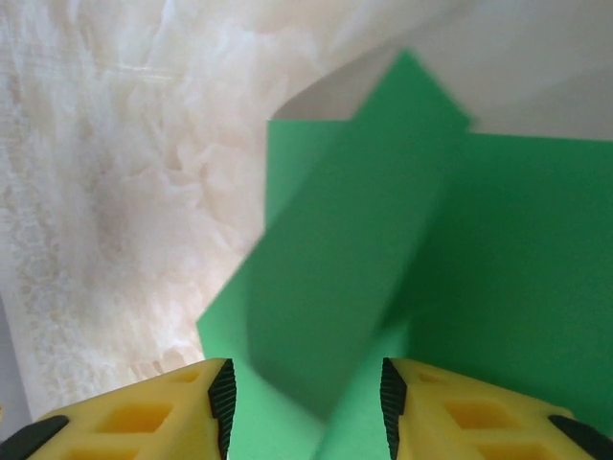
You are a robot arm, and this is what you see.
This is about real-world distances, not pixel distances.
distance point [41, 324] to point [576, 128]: 18.7 inches.
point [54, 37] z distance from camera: 8.8 inches.
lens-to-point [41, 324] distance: 15.4 inches.
